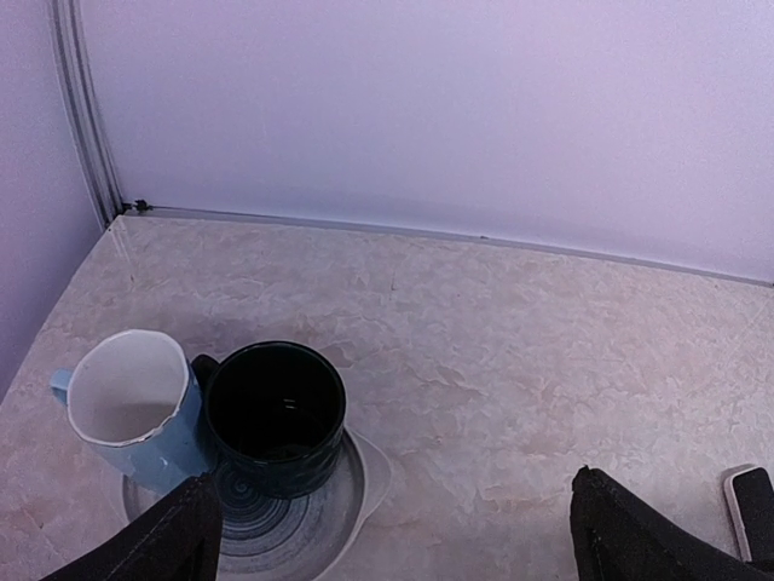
If the pale blue cup near (130, 396) slid into the black mug near (275, 400), which way would the black mug near (275, 400) get knocked from the camera's view, left or right?
Answer:
Right
If this image were projected onto a thin screen and watched from behind the screen, would the pale blue cup near (130, 396) appear to the right or left of the black mug near (275, 400)?
Answer:
Right
